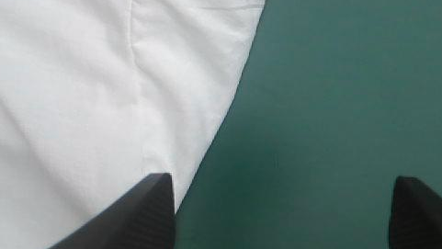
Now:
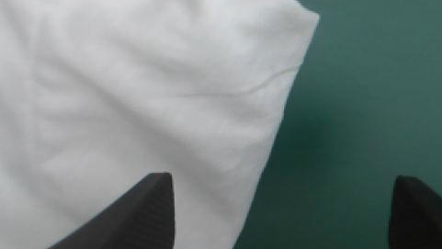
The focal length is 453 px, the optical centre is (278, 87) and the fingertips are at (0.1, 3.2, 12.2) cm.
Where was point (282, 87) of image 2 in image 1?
[254, 16]
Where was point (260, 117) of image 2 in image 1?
[242, 26]
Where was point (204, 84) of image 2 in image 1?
[214, 1]
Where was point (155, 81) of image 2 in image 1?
out of view
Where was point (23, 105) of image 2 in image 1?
[127, 12]
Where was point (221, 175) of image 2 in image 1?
[222, 56]
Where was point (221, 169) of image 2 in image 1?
[222, 52]
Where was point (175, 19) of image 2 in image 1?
out of view
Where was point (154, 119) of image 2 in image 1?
[190, 19]
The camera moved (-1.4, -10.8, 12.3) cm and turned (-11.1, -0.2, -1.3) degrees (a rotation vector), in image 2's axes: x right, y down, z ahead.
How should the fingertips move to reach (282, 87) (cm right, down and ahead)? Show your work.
Same point in image 1: (254, 16)
Lens distortion: small
Without the rotation = (254, 16) rotated by (11.1, 0.2, 1.3) degrees = (257, -78)
Parallax in y = -78 - 87 = -165 px
Pixels from centre = -78 - 87 = -165 px
Depth = (focal length * move down - pixels from centre * move ahead) / parallax = (453 * (-10.8) - (-165) * 12.3) / (-165) = (-4892.4 - (-2029.5)) / (-165) = -2862.9 / (-165) = 17.4 cm
Right of the camera = (x - centre x) * depth / focal length = (282 - 278) * 17.4 / 453 = 0.2 cm
Down from the camera = (y - centre y) * depth / focal length = (87 - 87) * 17.4 / 453 = 0.0 cm
From the fingertips = (right, down, depth) - fingertips = (0.2, 0.0, 17.4) - (0.1, 3.2, 12.2) = (0.1, -3.2, 5.2) cm
Is that point where the fingertips would close? no
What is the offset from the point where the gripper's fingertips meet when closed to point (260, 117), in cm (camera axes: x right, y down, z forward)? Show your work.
Same point in image 1: (242, 26)
Lens distortion: small
Without the rotation = (242, 26) rotated by (11.1, 0.2, 1.3) degrees = (244, -68)
Parallax in y = -68 - 117 = -185 px
Pixels from centre = -68 - 87 = -155 px
Depth = (focal length * move down - pixels from centre * move ahead) / parallax = (453 * (-10.8) - (-155) * 12.3) / (-185) = (-4892.4 - (-1906.5)) / (-185) = -2985.9 / (-185) = 16.1 cm
Right of the camera = (x - centre x) * depth / focal length = (260 - 278) * 16.1 / 453 = -0.6 cm
Down from the camera = (y - centre y) * depth / focal length = (117 - 87) * 16.1 / 453 = 1.1 cm
From the fingertips = (right, down, depth) - fingertips = (-0.6, 1.1, 16.1) - (0.1, 3.2, 12.2) = (-0.7, -2.1, 3.9) cm
Is that point where the fingertips would close? no
